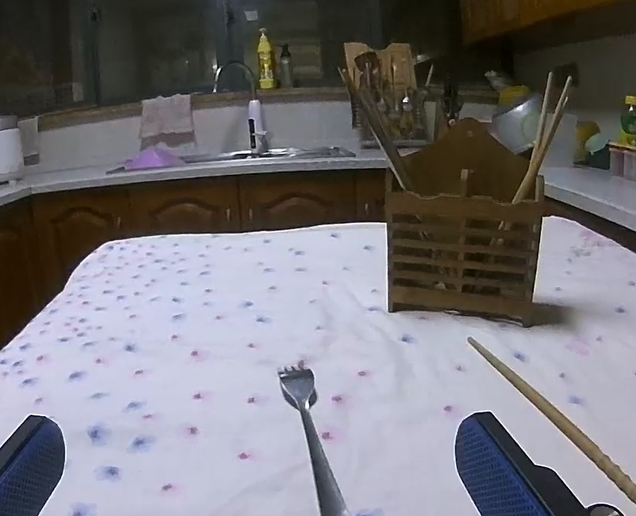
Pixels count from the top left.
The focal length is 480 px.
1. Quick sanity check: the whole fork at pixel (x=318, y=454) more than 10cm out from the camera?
yep
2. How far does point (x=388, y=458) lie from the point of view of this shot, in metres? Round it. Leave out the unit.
0.25
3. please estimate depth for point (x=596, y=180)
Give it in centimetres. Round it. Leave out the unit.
103
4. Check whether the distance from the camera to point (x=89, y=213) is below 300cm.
yep
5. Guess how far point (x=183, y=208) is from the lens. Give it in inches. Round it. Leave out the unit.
56
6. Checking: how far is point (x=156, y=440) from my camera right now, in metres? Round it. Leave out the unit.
0.27
